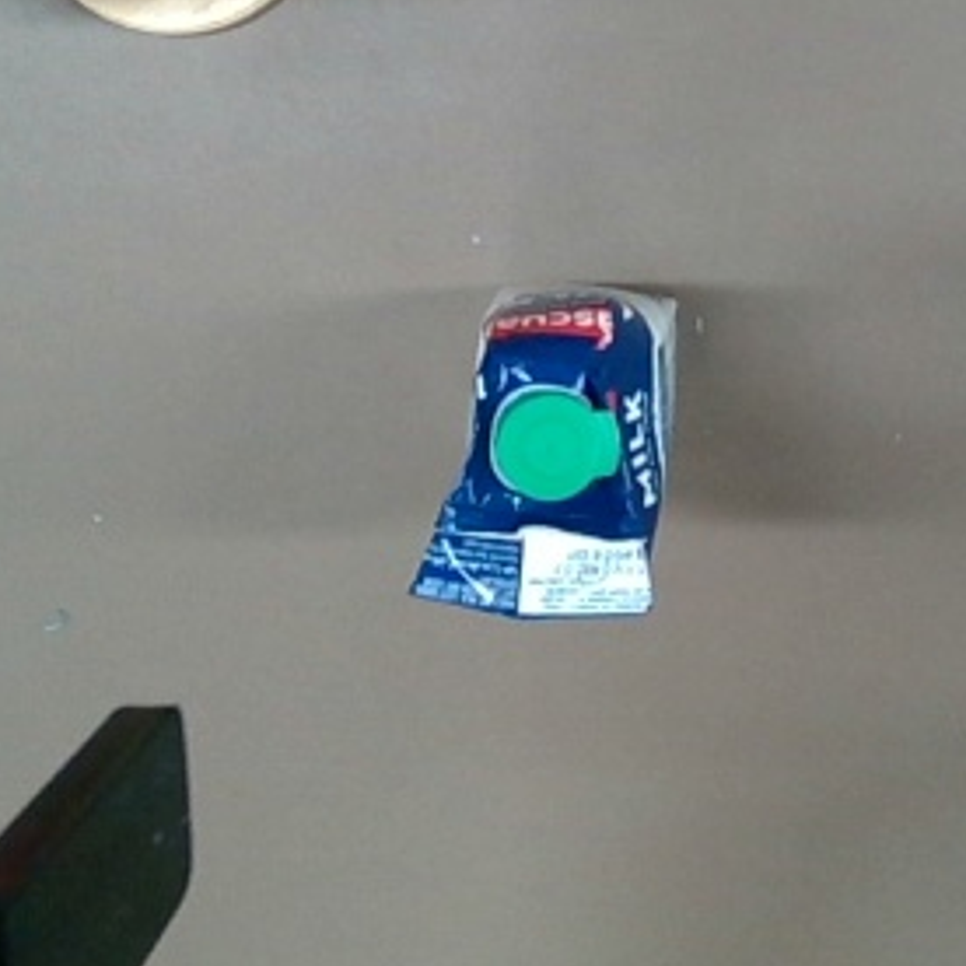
check: width of the green cap at <554, 442> < 8 cm?
[a] Yes
[b] No
a
